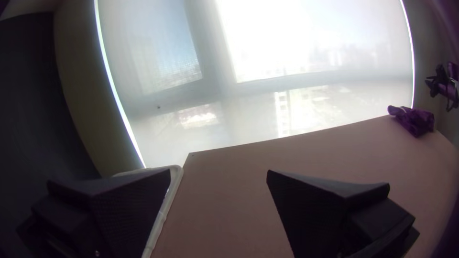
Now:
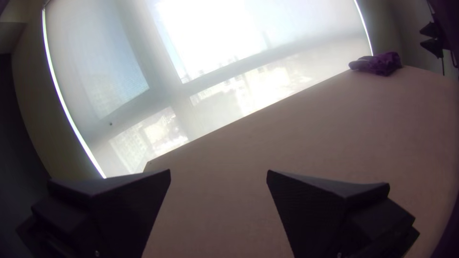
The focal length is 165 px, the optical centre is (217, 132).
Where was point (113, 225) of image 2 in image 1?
on the gripper
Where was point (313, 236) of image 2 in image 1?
on the gripper
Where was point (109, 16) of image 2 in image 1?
out of view
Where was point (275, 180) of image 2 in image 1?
on the gripper
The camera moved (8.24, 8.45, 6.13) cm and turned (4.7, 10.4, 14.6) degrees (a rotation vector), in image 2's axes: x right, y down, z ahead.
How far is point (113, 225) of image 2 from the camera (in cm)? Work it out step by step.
Match in image 1: it moves with the camera, so can't triangulate
Estimated depth ≈ 4.8 cm
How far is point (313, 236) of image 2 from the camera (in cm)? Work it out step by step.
Match in image 1: it moves with the camera, so can't triangulate
Estimated depth ≈ 5.3 cm
